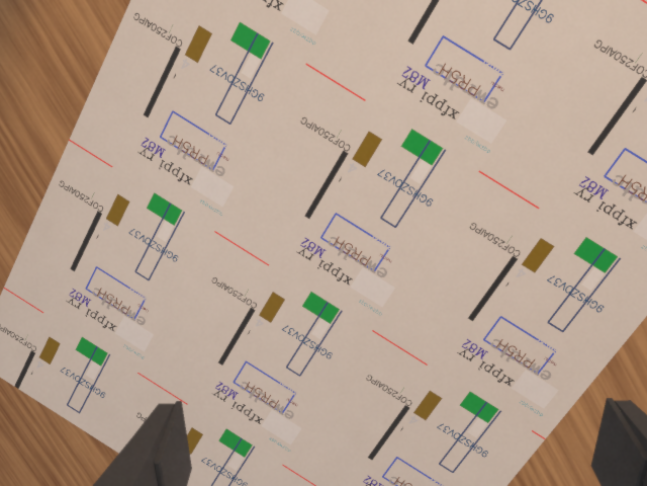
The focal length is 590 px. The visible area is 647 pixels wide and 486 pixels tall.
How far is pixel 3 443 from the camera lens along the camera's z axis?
264 millimetres

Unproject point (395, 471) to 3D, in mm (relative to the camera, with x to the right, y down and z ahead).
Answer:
(28, 89, 231)

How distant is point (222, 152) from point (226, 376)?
0.288 ft

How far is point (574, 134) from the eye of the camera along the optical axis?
0.631 feet

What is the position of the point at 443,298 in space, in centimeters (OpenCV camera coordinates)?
(4.3, 2.0, 21.3)

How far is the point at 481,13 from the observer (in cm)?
18.9

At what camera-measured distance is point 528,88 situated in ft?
0.629

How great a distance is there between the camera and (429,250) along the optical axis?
210mm

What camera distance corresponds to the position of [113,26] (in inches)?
8.39

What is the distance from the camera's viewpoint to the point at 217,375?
0.236 meters

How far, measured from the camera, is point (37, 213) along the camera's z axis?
0.235 m

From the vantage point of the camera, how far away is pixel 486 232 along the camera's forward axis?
205 mm

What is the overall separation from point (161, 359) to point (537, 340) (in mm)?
145

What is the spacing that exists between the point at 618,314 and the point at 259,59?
152 millimetres

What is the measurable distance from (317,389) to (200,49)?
0.133 m

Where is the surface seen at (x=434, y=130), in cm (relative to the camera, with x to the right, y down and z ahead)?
(3.8, -3.8, 20.0)
